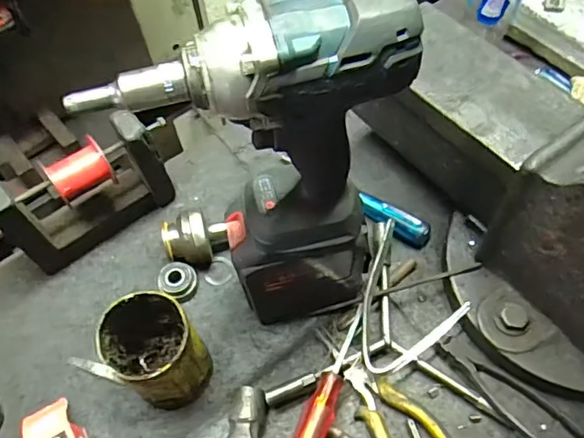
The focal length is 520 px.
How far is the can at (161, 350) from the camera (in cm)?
46.8
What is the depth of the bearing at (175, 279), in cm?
55.1
